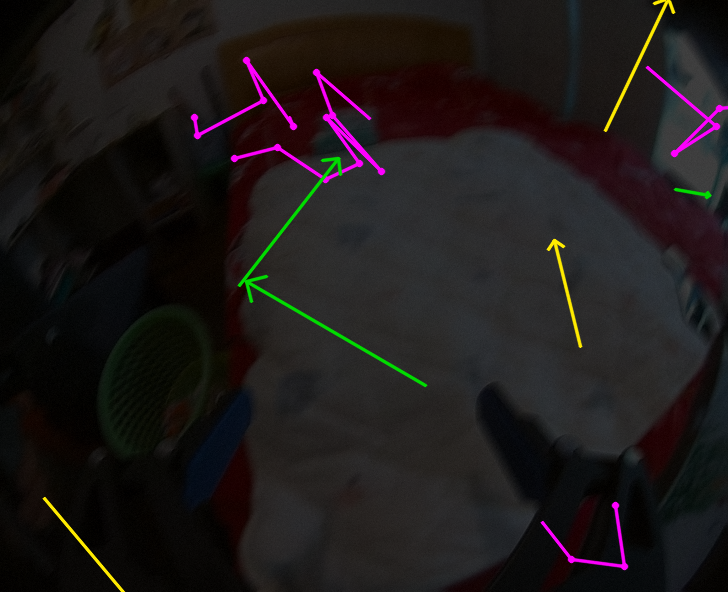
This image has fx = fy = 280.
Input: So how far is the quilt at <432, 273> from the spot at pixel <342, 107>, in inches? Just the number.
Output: 45.0
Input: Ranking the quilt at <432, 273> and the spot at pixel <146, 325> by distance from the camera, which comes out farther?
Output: spot at pixel <146, 325>
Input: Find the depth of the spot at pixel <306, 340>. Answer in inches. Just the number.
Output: 9.5
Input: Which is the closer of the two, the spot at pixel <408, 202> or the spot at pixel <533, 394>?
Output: spot at pixel <533, 394>
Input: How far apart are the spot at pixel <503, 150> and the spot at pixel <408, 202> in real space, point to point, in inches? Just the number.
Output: 16.3
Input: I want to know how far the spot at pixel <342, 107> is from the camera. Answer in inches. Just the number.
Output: 39.9
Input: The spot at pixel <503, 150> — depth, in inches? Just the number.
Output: 22.3
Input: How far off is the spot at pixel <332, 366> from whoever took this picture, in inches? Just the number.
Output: 8.9
